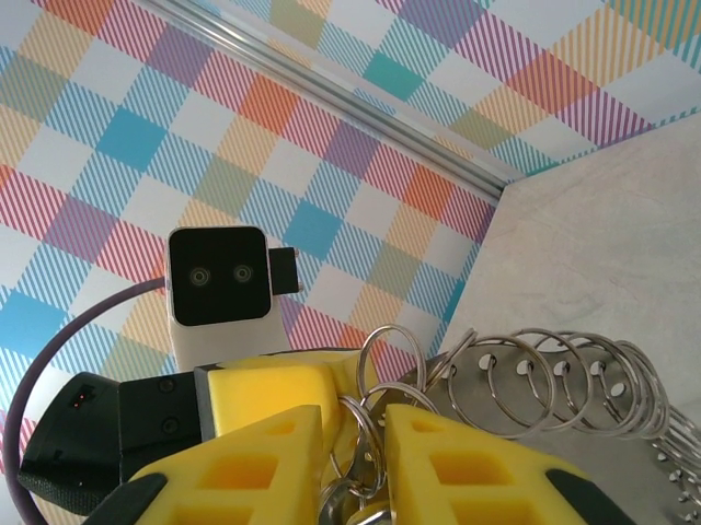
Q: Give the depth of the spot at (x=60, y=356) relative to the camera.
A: Roughly 69.5 cm.
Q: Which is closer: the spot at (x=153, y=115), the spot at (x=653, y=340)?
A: The closer one is the spot at (x=653, y=340).
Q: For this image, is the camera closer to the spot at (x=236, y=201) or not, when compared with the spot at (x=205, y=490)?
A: Nope.
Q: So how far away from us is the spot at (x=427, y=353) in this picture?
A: 84.3 cm, roughly.
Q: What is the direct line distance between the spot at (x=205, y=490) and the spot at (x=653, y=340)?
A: I get 46.4 cm.
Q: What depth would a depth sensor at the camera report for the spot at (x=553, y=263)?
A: Its depth is about 59.0 cm.
